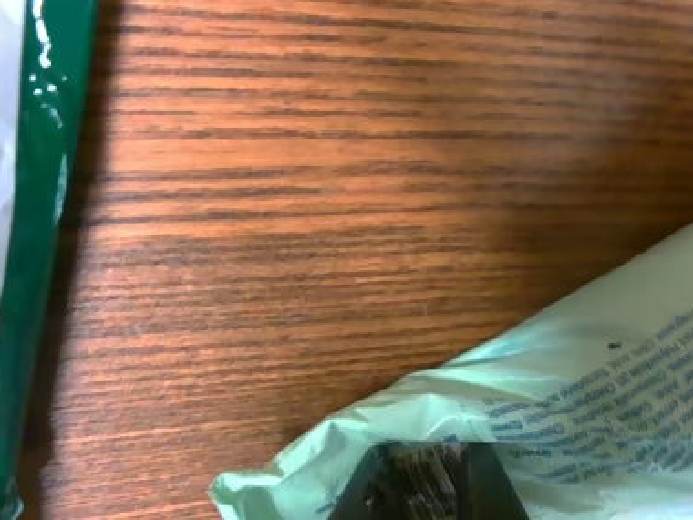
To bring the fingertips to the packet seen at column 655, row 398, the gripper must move 1.5 inches right, 0.4 inches up and 0.3 inches forward.
